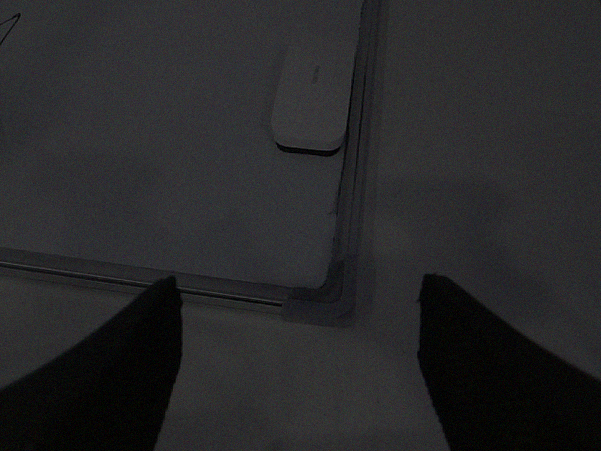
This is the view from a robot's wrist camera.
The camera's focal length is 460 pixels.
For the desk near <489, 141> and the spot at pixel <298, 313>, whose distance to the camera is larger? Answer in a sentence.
Of the pair the desk near <489, 141> and the spot at pixel <298, 313>, the one farther out is the desk near <489, 141>.

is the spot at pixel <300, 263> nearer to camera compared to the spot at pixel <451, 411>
no

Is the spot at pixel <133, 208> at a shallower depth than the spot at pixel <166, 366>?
no

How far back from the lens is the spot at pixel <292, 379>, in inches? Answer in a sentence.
In camera coordinates, the spot at pixel <292, 379> has a depth of 11.3 in.

